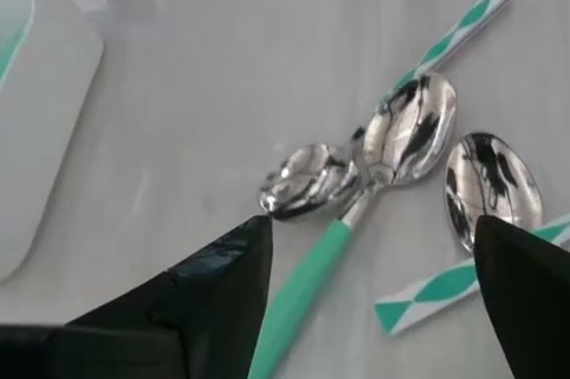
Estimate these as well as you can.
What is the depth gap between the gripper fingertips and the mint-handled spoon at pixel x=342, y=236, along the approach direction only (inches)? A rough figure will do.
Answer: It's 3 inches.
